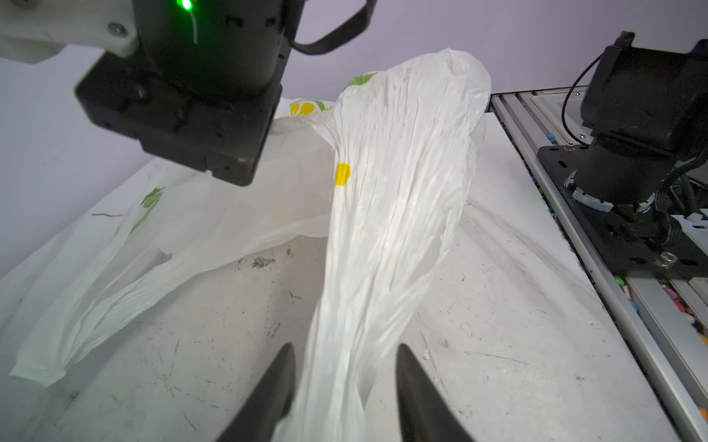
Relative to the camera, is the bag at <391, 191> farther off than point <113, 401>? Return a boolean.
false

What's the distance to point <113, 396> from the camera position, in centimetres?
Somewhere near 21 centimetres.

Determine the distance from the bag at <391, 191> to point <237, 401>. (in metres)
roughly 0.20 metres

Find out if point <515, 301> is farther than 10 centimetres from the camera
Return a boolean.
true

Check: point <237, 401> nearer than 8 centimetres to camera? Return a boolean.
false

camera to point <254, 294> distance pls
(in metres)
Approximately 0.26 metres.

